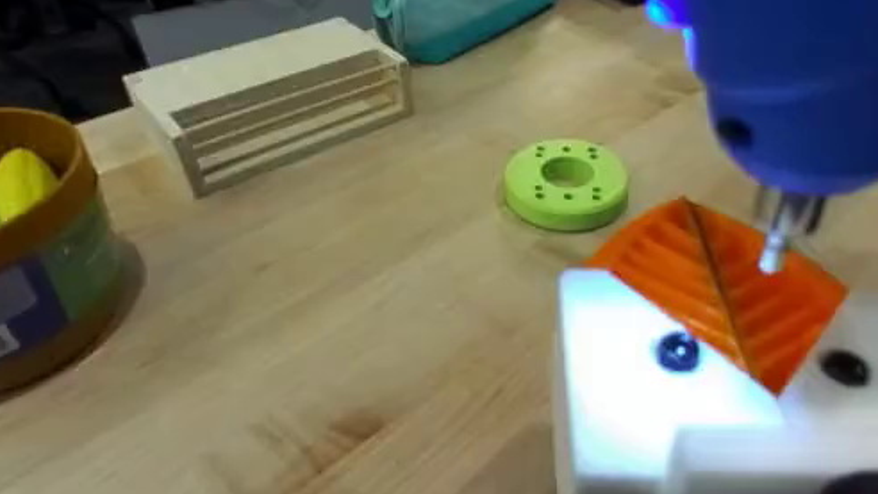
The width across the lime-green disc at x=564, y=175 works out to 0.085 meters.
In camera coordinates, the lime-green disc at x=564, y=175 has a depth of 0.478 meters.
